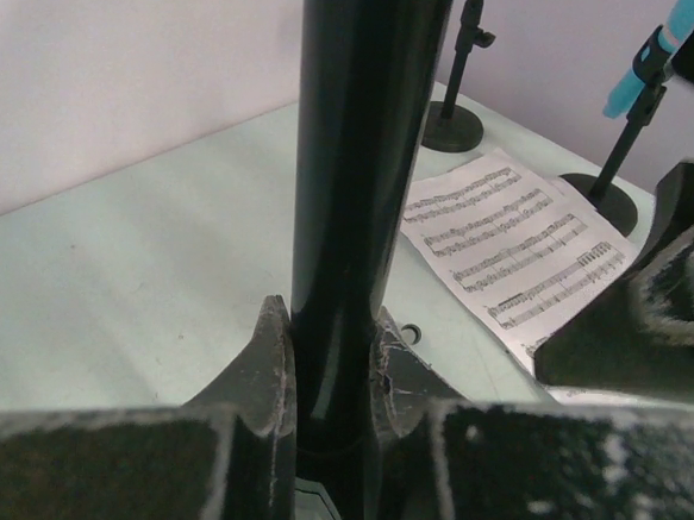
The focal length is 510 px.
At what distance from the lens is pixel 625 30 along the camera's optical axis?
64.5 centimetres

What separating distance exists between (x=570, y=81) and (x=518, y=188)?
0.730 ft

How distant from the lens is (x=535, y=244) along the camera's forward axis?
0.57 meters

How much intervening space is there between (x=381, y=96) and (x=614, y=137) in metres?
0.77

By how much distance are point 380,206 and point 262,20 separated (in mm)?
628

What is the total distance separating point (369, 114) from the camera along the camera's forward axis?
0.223ft

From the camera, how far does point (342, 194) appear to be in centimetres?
7.7

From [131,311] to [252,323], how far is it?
10.9 cm

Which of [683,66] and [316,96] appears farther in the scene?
[683,66]

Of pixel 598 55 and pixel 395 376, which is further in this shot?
pixel 598 55

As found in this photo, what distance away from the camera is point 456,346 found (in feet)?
1.54

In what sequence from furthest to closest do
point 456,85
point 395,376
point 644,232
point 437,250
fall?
point 456,85 > point 644,232 > point 437,250 > point 395,376

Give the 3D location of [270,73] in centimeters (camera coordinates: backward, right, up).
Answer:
(-68.3, -10.3, 25.2)

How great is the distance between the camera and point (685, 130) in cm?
64.9

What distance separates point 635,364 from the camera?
0.582 ft

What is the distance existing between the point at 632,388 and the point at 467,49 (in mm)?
550

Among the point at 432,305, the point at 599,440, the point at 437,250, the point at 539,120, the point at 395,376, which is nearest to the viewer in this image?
the point at 599,440

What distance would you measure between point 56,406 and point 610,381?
15.31 inches

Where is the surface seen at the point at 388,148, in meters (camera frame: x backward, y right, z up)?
(-0.072, 0.006, 0.016)

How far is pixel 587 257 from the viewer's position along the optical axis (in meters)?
0.56

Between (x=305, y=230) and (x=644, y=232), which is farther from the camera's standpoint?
(x=644, y=232)

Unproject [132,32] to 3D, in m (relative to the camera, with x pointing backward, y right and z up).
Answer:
(-0.522, -0.222, 0.235)

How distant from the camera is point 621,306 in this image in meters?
0.18
